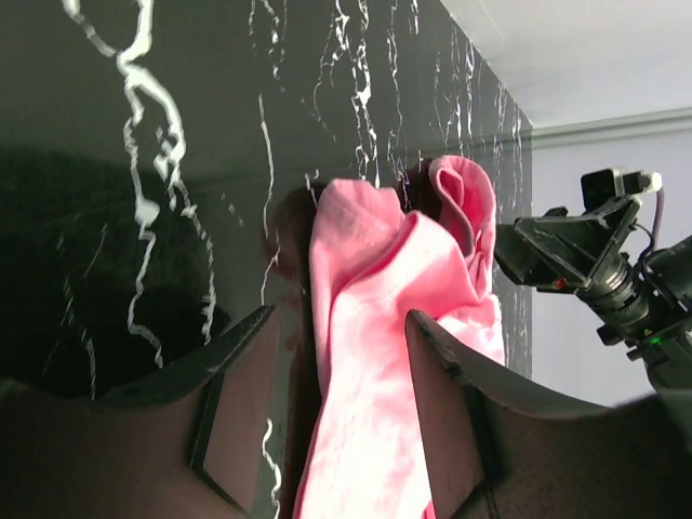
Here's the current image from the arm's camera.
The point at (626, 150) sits 69.2 cm from the camera.
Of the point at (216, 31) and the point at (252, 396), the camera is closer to the point at (252, 396).
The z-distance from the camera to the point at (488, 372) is 8.6 cm.
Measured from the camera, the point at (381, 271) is 18.6 cm away.
